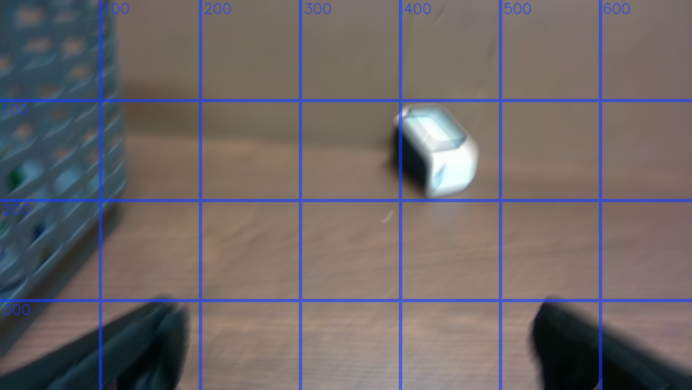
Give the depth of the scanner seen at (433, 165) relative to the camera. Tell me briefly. The depth at the scanner seen at (433, 165) is 48.4 cm.
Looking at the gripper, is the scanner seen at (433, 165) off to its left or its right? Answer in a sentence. Relative to the gripper, the scanner seen at (433, 165) is on the right.
